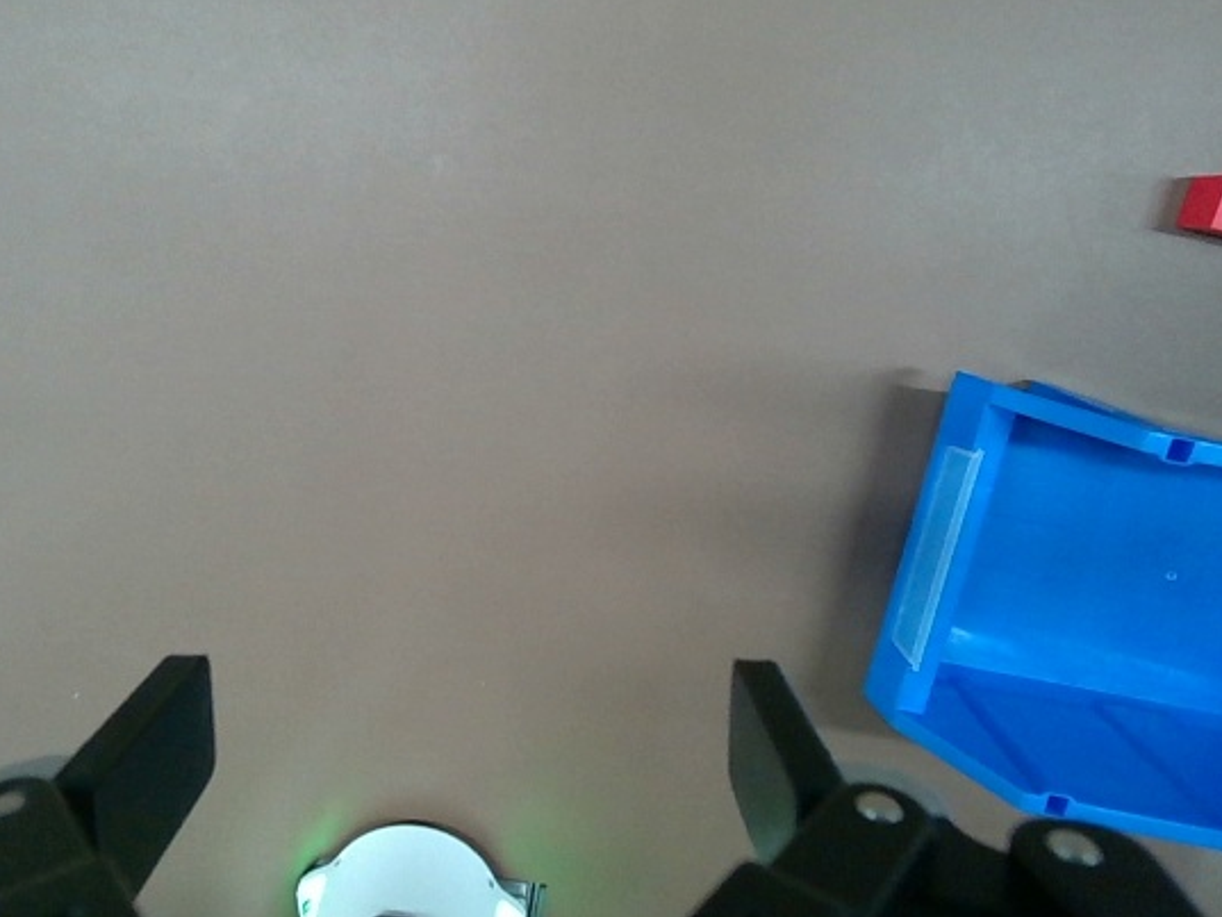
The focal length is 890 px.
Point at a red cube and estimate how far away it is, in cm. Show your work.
Pixel: (1216, 205)
Opposite edges: (1211, 176), (1211, 235)
Apparent size = 235 − 176 = 59 px
Real size ≈ 3.9 cm
Depth = focal length × real size / apparent size = 890 × 3.9 / 59 = 58.8 cm
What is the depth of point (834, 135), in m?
0.599
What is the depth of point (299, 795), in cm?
71.7
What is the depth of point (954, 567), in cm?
56.9
